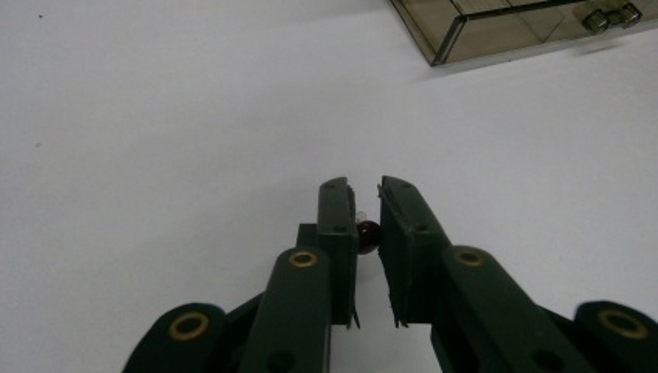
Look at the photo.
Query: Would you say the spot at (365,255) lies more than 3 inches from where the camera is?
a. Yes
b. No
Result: a
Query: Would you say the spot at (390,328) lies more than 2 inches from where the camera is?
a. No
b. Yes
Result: b
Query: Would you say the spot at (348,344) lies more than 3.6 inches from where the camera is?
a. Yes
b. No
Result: a
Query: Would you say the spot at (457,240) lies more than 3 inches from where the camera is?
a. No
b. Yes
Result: b
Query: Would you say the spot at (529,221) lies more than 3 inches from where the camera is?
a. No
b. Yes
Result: b
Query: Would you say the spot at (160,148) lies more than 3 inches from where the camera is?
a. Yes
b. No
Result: a
